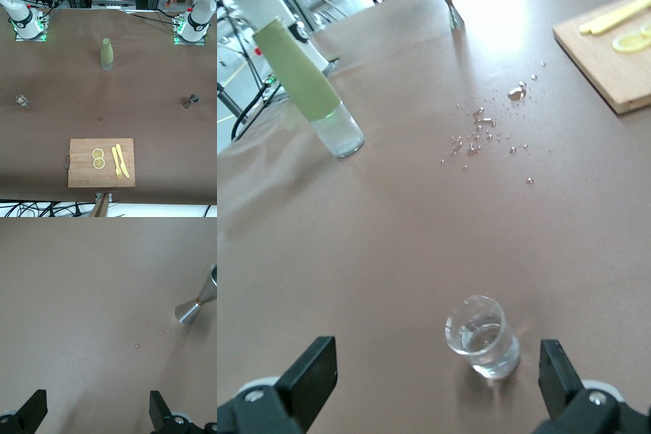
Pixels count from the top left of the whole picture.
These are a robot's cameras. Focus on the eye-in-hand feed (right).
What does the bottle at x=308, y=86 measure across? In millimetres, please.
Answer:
67 mm
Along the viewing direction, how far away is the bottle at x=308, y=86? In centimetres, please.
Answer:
57.5 cm
